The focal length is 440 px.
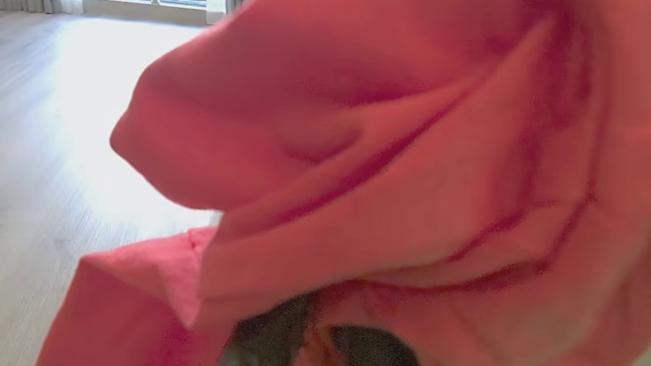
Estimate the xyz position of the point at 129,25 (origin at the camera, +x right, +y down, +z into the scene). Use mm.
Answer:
(-1364, -1095, 2956)

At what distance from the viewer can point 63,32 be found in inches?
100.91

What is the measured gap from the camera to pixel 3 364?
65.2 centimetres

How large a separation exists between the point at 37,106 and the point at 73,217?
790 millimetres

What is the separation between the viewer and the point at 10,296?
76.5 centimetres

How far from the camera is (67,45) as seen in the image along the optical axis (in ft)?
7.601

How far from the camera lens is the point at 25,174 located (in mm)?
1125

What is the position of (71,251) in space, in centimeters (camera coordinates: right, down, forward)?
(-52.1, 14.0, 89.3)

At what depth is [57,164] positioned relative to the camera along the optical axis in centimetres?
119.7

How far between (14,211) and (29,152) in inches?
12.72

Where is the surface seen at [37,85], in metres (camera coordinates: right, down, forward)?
(-1.163, -0.392, 1.710)

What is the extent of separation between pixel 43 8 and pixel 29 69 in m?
1.523

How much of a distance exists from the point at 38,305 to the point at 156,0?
3178 millimetres

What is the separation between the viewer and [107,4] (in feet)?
10.543

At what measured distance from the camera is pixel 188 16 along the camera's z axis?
3.385 metres

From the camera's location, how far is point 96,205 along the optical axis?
3.429ft
